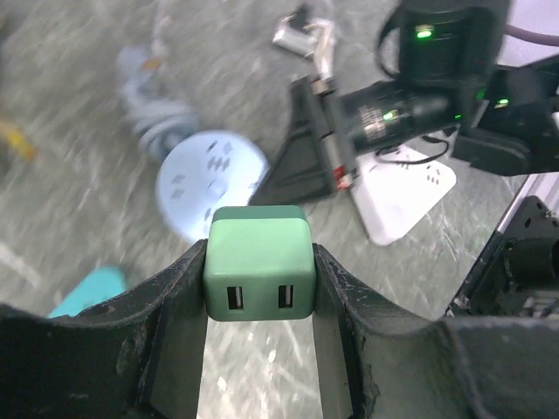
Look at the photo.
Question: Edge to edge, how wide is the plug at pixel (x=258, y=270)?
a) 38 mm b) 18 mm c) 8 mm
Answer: a

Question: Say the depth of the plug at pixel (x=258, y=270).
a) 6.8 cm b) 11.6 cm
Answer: b

